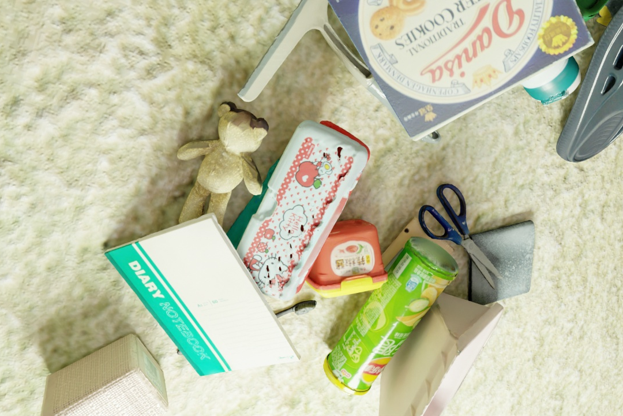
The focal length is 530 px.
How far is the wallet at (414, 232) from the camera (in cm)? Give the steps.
Edge pixels: (382, 257), (456, 245)
Real size across the view ~ 10.0 cm
Apparent size = sqrt((456 - 382)**2 + (257 - 245)**2) = 75 px
Distance from the camera = focal length * real size / apparent size = 530 * 10.0 / 75 = 70.7 cm
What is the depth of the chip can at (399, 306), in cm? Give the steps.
Edge pixels: (441, 247), (335, 384)
Real size across the view ~ 22.0 cm
Apparent size = sqrt((441 - 335)**2 + (384 - 247)**2) = 173 px
Distance from the camera = focal length * real size / apparent size = 530 * 22.0 / 173 = 67.4 cm
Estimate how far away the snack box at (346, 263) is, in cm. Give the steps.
Edge pixels: (305, 278), (387, 278)
Real size across the view ~ 9.9 cm
Apparent size = 387 - 305 = 82 px
Distance from the camera = focal length * real size / apparent size = 530 * 9.9 / 82 = 64.0 cm
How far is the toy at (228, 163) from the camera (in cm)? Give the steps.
Edge pixels: (221, 103), (221, 224)
Real size across the view ~ 13.2 cm
Apparent size = 224 - 103 = 121 px
Distance from the camera = focal length * real size / apparent size = 530 * 13.2 / 121 = 57.8 cm
